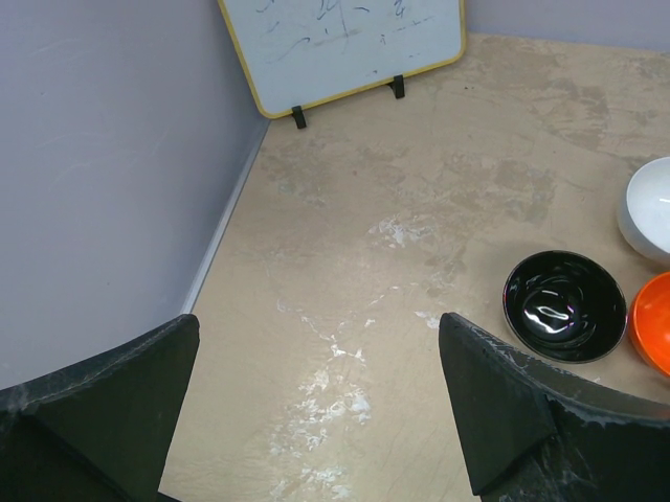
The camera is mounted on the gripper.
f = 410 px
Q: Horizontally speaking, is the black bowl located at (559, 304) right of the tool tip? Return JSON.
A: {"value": true}
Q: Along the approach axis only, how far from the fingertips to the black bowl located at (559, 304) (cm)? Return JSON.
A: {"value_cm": 16.5}
